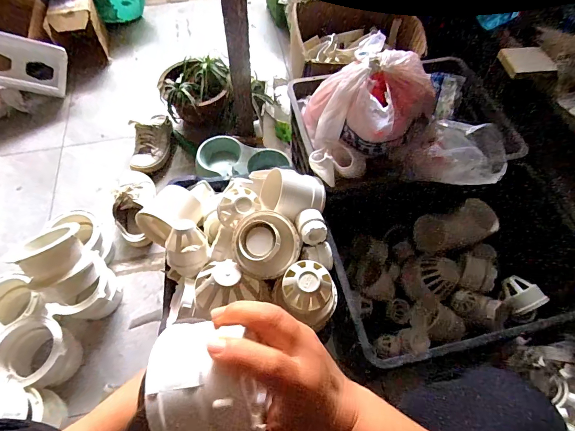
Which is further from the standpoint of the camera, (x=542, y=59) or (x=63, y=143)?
(x=63, y=143)

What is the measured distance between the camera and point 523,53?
2.236ft

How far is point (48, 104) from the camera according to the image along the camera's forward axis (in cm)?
125.4

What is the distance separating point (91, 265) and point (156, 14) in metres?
1.291

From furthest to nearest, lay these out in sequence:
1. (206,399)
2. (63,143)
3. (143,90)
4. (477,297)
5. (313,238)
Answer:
(143,90)
(63,143)
(477,297)
(313,238)
(206,399)

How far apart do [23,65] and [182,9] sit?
0.698 metres

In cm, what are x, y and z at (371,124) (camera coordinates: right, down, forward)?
(15.4, -16.6, 62.2)

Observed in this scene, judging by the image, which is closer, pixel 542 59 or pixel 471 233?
pixel 542 59

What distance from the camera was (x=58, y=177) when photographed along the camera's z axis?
109.2cm

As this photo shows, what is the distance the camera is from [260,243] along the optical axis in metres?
0.562

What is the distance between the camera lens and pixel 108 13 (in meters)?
1.411

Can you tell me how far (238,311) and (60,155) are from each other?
1183mm

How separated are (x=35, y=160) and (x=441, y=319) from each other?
130.4cm

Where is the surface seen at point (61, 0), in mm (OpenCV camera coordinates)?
(-856, -815, 1297)

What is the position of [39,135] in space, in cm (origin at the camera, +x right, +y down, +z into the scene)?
(-86.0, -27.8, 118.8)

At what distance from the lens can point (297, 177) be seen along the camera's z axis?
2.217 feet

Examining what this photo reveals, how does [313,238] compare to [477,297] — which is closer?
[313,238]

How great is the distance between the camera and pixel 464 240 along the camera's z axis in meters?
0.824

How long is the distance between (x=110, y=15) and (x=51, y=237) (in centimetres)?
113.5

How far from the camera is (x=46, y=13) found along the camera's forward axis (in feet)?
4.192

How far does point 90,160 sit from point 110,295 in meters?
0.539

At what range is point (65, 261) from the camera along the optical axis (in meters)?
0.709

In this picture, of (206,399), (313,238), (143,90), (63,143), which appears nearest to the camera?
(206,399)
